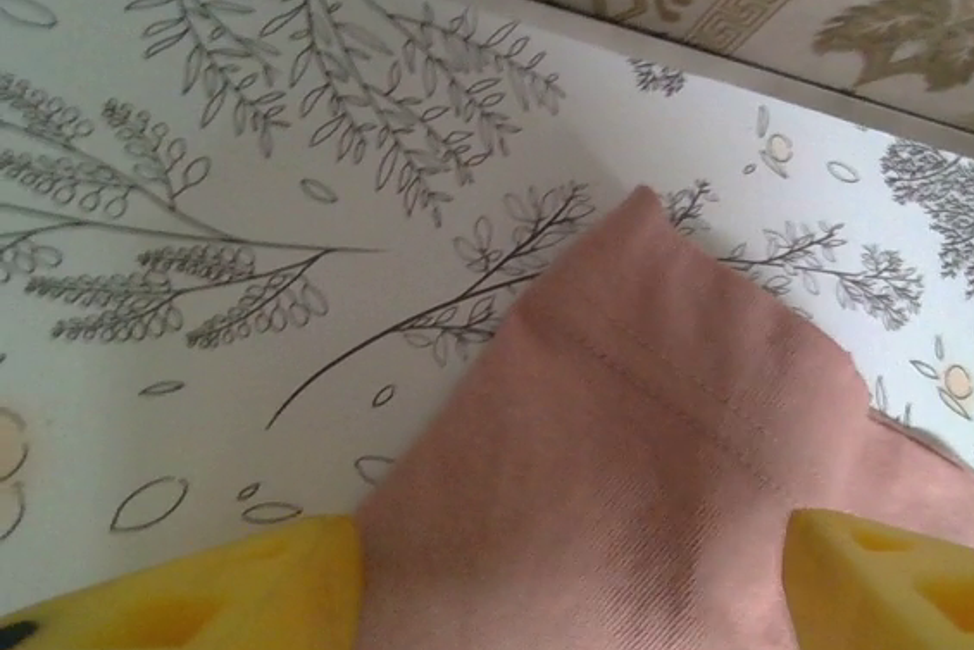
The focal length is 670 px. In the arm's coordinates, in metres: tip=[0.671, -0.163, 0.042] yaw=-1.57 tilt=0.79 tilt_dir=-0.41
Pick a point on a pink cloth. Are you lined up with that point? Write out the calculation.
Pink cloth: at (573, 542)
Going straight down, the gripper lands at: (540, 536)
Gap right in the image ≈ 0.006 m
Gap up in the image ≈ -0.001 m
Image right, in the arm's axes = (cos(yaw), sin(yaw)) = (cos(-1.57), sin(-1.57)) = (0.001, -1.000)
Image up, in the arm's axes = (-sin(yaw), cos(yaw)) = (1.000, 0.001)
Move = gap right × image right + gap up × image up = 0.006 × (0.001, -1.000) + (-0.001) × (1.000, 0.001) = (-0.001, -0.006) m
New position = tip + move = (0.671, -0.163) + (-0.001, -0.006) = (0.670, -0.169) m
Length of the move = √((-0.001)² + (-0.006)²) = 0.006 m
Lined up (within 0.02 m)? 0.006 < 0.02, so yes
